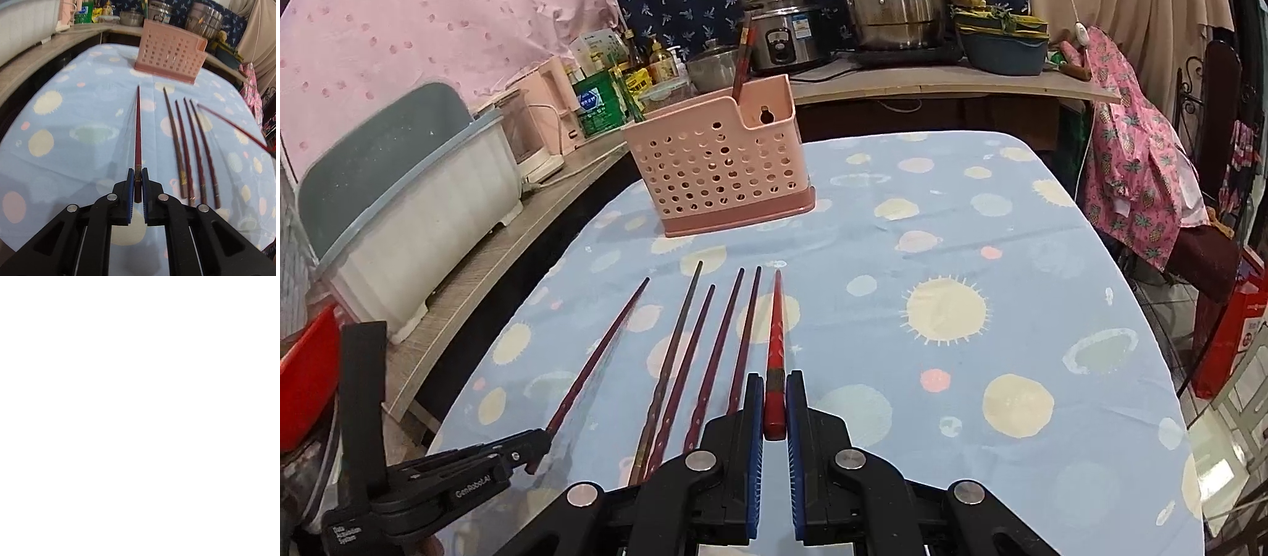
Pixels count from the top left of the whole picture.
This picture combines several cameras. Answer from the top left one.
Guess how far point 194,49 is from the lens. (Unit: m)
Close to 0.255 m.
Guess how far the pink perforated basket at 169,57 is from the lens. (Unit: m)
Close to 0.281 m.
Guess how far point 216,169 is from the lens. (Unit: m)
Close to 0.191 m.
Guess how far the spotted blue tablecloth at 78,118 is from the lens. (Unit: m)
Close to 0.194 m.
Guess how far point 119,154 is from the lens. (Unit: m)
Close to 0.176 m.
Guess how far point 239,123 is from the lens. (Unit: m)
Close to 0.290 m.
